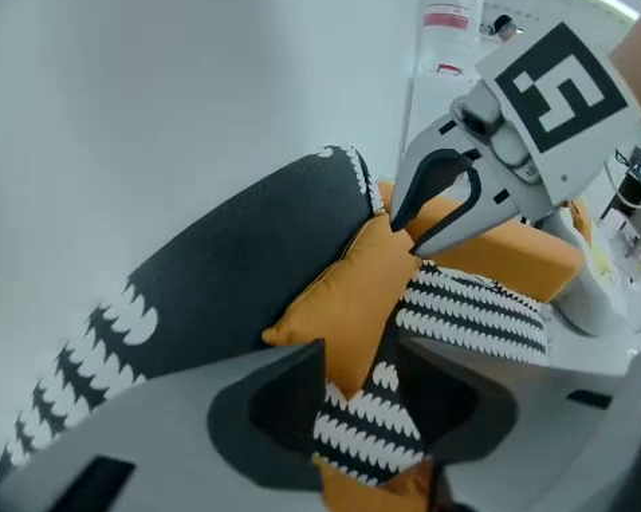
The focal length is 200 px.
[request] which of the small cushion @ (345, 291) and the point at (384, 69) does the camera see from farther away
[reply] The point at (384, 69).
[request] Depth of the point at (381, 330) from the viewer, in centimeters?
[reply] 35 centimeters.
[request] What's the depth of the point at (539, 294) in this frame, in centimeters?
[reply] 35 centimeters.
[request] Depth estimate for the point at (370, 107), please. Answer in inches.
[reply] 20 inches.
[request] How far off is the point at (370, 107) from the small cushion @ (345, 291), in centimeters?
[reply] 54 centimeters.
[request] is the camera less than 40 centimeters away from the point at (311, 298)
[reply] Yep.
